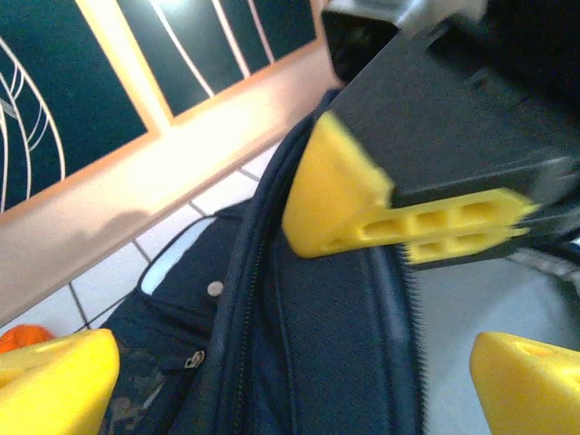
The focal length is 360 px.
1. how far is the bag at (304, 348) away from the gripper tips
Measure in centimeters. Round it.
Around 1 cm
